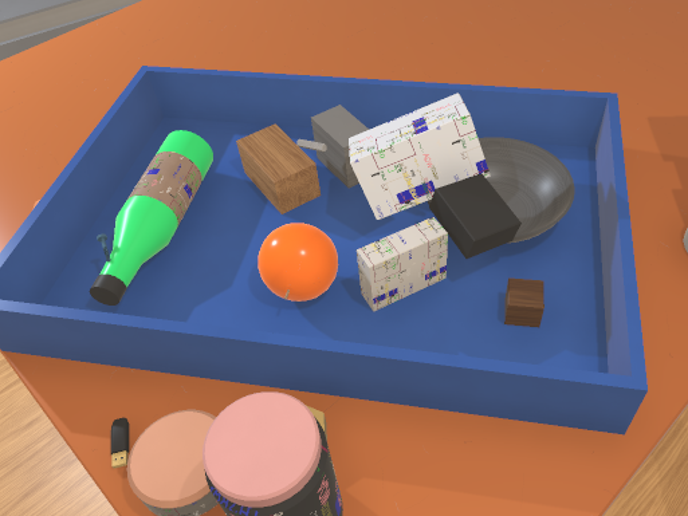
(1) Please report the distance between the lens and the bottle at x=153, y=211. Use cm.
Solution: 69
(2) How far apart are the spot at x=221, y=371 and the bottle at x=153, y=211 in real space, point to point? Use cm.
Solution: 20
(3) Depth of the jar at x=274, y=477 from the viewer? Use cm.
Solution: 40
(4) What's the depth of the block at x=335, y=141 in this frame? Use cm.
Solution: 73
